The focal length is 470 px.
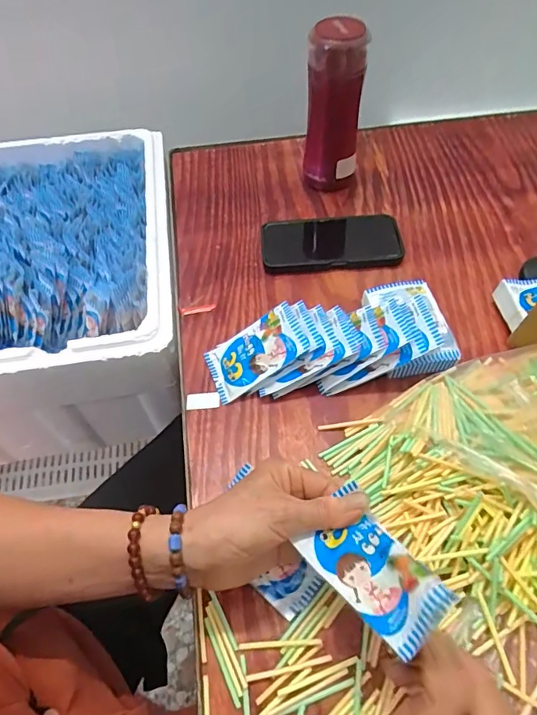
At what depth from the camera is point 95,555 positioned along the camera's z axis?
11.93 inches

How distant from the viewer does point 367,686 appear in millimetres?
332

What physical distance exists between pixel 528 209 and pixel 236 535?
565mm

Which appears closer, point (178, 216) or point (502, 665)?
point (502, 665)

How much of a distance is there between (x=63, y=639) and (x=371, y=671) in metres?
0.251

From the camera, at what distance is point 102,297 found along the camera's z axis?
581 millimetres

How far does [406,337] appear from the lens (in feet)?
1.446

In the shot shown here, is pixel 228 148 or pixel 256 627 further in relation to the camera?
pixel 228 148

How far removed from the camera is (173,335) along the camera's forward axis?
512mm

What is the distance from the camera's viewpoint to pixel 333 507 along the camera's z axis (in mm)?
310

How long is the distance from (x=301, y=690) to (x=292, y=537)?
0.117 m

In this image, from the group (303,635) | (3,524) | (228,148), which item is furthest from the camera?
(228,148)

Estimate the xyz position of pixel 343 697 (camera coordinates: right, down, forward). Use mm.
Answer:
(52, 237, 329)

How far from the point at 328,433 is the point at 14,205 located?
0.564 metres

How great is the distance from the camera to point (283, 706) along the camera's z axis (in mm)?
325

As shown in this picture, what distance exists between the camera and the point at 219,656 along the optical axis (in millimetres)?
344

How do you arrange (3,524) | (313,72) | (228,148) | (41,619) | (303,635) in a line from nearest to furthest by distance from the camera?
(3,524), (303,635), (41,619), (313,72), (228,148)

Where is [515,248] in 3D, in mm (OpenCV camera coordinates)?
(301, -133, 575)

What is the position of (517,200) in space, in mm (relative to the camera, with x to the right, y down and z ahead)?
(331, -209, 627)

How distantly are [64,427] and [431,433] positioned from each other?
0.447 m

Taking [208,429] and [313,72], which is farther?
[313,72]

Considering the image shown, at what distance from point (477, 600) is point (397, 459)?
118 millimetres

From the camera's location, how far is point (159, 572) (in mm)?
303
